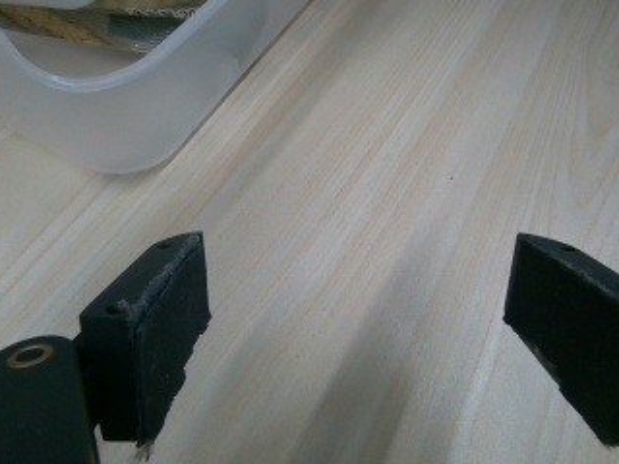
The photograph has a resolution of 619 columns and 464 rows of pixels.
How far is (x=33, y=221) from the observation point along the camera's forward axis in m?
0.139

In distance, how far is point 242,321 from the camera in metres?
0.131

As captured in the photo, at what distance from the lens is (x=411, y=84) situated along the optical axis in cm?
18.6

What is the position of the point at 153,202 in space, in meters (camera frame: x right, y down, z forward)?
(-0.054, -0.010, 0.146)

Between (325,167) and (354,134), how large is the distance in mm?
21

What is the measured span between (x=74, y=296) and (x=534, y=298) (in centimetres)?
12.6

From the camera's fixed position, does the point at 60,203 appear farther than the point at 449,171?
No

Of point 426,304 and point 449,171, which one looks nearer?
point 426,304

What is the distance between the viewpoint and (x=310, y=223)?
0.488 feet

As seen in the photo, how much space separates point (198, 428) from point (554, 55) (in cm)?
23.0

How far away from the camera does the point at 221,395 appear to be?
0.395 ft

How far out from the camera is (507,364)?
13.2 centimetres

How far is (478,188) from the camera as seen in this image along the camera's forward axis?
163 mm

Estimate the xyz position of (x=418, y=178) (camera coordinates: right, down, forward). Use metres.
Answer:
(0.043, -0.021, 0.162)

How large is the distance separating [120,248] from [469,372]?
11.8 cm

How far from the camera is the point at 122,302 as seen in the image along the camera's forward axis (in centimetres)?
6.1

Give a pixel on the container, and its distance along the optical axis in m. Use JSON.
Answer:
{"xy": [105, 107], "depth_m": 0.107}

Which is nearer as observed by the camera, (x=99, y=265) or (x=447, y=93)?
(x=99, y=265)
